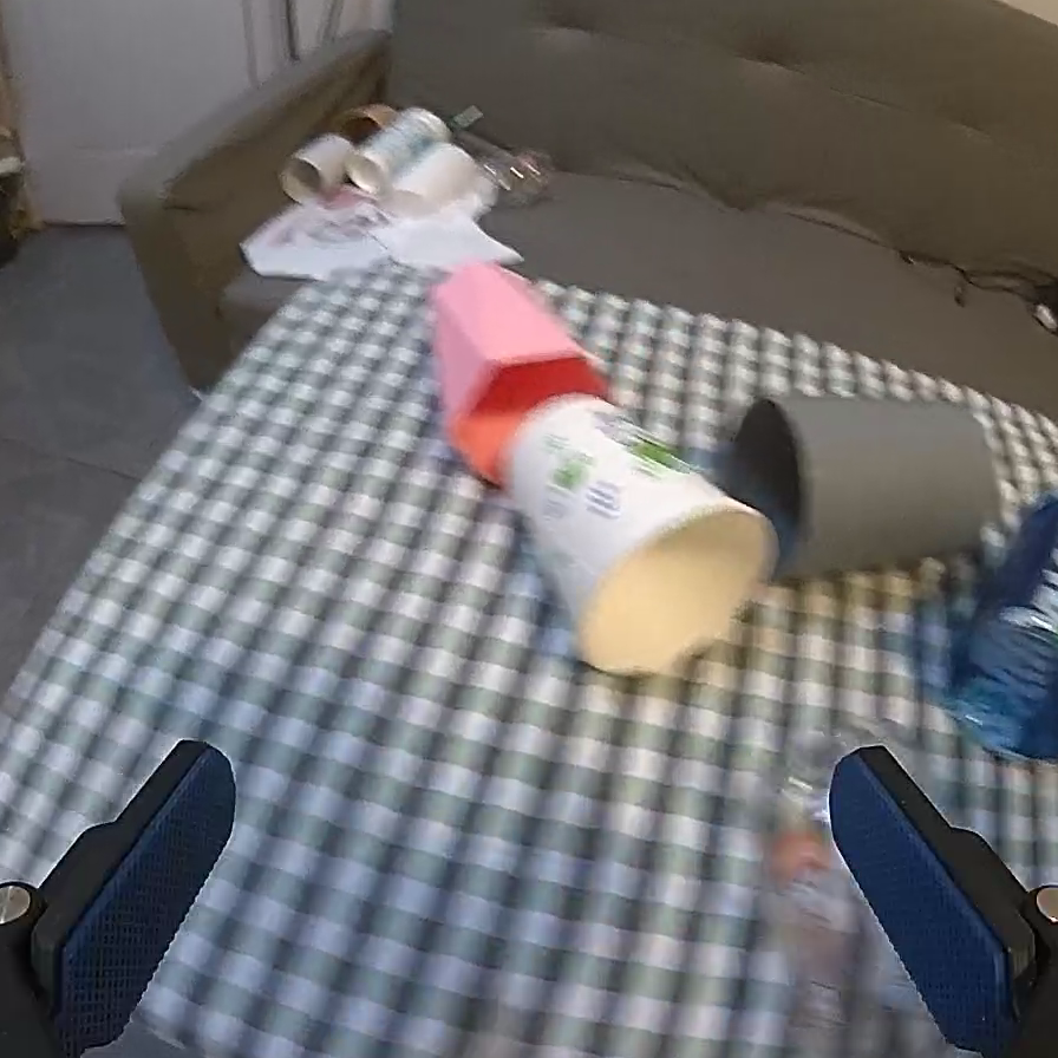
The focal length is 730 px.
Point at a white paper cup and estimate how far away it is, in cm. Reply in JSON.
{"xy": [646, 537], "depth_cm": 20.5}
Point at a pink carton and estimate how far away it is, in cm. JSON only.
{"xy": [508, 356], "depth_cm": 26.3}
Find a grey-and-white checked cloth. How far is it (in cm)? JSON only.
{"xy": [482, 900], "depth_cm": 19.8}
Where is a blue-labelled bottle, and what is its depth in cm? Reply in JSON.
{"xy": [1032, 660], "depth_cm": 20.1}
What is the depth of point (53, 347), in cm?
118.2
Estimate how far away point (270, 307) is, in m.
0.768
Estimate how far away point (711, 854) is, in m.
0.210
